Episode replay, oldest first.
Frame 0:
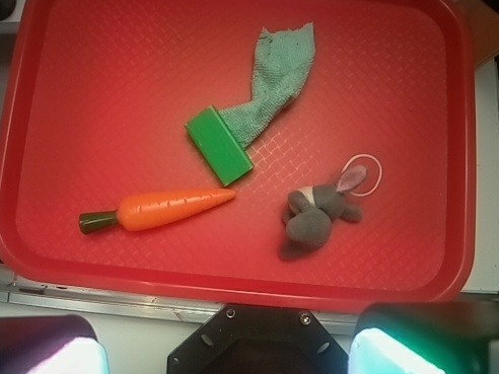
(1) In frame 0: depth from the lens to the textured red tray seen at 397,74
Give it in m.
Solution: approx. 0.314 m
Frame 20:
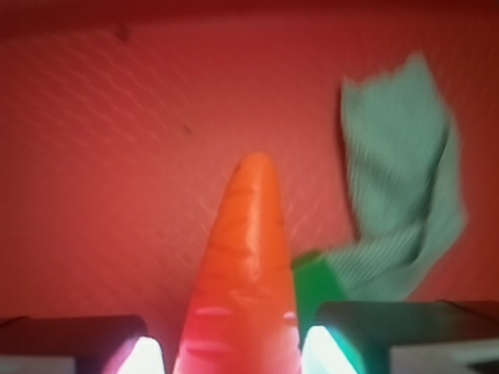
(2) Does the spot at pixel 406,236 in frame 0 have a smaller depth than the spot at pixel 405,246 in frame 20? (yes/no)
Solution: no
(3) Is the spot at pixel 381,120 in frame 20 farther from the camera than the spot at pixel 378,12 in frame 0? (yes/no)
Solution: no
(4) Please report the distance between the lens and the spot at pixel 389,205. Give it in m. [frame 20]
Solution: approx. 0.163 m
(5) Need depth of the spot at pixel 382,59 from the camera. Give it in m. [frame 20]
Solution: approx. 0.181 m
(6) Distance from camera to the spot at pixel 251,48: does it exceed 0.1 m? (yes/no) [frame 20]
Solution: yes
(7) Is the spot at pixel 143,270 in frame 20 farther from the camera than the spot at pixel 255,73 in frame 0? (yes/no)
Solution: no
